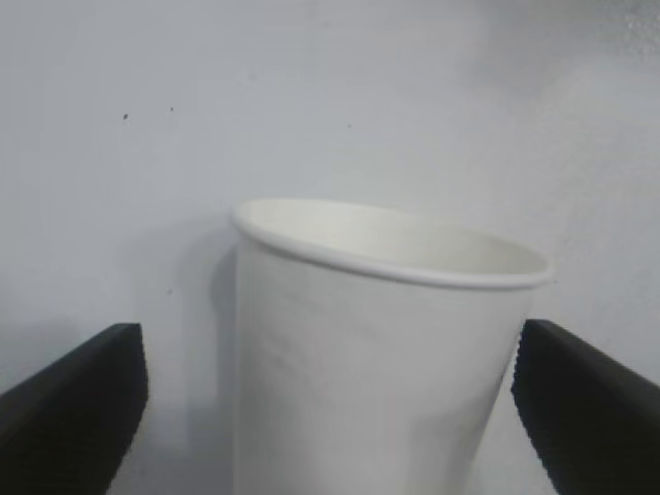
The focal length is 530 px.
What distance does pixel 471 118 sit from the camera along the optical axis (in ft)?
0.455

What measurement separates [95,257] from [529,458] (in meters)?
0.131

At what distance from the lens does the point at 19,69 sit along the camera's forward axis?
0.155 meters

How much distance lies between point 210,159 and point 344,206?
0.130 feet

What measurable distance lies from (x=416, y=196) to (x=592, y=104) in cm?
4.9

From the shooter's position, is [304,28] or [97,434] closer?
[97,434]

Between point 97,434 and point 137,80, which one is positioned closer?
point 97,434

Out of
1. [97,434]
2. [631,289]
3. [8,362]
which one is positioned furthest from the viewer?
[8,362]

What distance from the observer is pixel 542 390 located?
0.111 metres

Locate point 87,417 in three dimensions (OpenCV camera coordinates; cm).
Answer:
(-4.5, 3.3, 9.6)

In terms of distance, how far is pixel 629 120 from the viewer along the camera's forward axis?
13.4 centimetres

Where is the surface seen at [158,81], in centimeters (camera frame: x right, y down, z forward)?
(-5.0, -4.2, 15.0)

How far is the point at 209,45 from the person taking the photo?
0.483 feet

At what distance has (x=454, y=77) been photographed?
13.9 centimetres

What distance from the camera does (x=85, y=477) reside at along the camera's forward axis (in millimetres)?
97

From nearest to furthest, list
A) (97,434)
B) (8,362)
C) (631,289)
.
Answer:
(97,434), (631,289), (8,362)

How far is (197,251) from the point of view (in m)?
0.150

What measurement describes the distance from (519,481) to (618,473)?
0.060m

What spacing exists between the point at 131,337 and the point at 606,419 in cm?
9.2

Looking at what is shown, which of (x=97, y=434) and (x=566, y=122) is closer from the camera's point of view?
(x=97, y=434)

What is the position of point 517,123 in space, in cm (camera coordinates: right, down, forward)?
(4.6, -2.8, 13.7)

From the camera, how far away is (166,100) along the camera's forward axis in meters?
0.149

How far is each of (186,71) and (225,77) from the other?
0.037 ft
